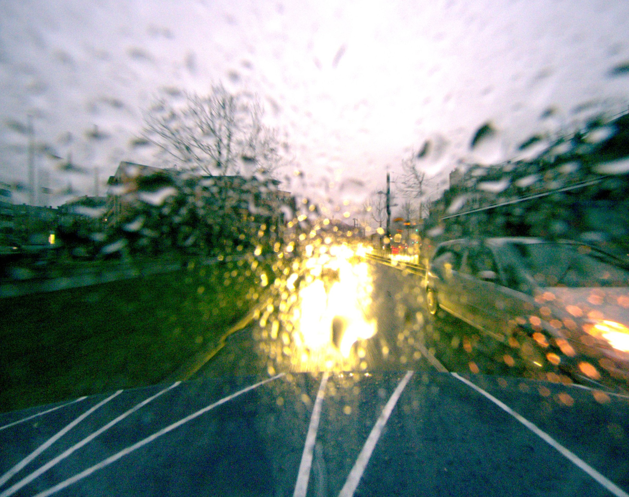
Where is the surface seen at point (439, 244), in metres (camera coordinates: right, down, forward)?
(5.84, -0.17, 11.24)

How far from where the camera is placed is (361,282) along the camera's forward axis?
10829 millimetres

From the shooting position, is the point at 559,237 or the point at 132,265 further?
the point at 132,265

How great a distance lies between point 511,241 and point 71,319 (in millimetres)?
11024

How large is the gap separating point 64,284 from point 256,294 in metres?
6.99

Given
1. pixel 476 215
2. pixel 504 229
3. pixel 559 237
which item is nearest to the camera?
pixel 559 237

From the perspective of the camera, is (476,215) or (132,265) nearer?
(476,215)

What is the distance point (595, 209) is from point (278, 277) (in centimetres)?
1078

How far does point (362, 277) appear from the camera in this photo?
41.2ft

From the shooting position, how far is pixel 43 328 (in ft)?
15.4

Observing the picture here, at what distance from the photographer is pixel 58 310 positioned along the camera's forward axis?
19.2 ft

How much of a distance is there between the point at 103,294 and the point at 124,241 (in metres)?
20.8

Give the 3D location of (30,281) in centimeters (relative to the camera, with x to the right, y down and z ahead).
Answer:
(-1046, 123, 977)

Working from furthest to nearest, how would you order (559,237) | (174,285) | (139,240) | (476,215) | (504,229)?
1. (139,240)
2. (174,285)
3. (476,215)
4. (504,229)
5. (559,237)

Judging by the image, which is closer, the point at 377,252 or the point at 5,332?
the point at 5,332

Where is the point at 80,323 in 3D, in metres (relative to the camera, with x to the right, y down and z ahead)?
(-4.45, 1.42, 5.00)

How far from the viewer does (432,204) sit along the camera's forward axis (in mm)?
38778

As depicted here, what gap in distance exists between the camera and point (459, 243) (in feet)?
36.3

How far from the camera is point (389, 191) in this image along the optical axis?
853 inches

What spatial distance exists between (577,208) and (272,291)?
823 cm

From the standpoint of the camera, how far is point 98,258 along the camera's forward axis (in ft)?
62.2

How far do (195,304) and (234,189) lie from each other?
9.06 meters

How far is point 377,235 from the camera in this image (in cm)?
2955
